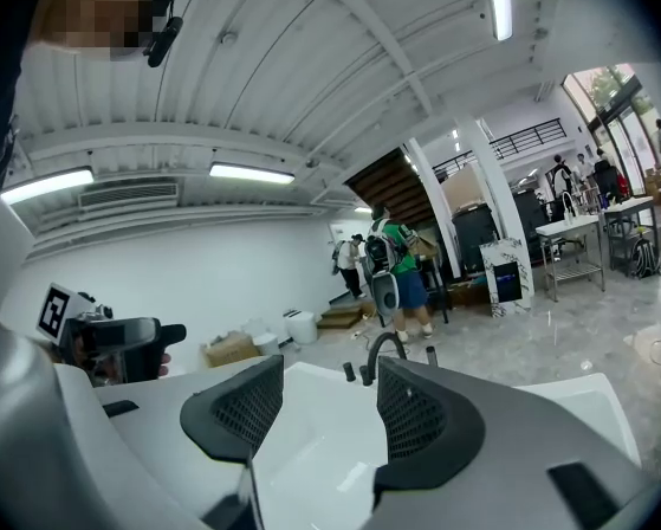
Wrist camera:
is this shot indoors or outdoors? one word Indoors
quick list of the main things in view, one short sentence A white basin with a dark curved faucet, gripper jaws, people wearing backpacks, cardboard boxes, metal tables and ceiling lights.
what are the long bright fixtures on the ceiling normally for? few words Lighting the room
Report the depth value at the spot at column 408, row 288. From the lens, the spot at column 408, row 288 is about 1.75m away.
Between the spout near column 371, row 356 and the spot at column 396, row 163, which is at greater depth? Comparing the spout near column 371, row 356 with the spot at column 396, row 163, the object at greater depth is the spot at column 396, row 163.
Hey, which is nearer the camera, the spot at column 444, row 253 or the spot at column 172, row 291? Between the spot at column 172, row 291 and the spot at column 444, row 253, the nearer to the camera turns out to be the spot at column 172, row 291.
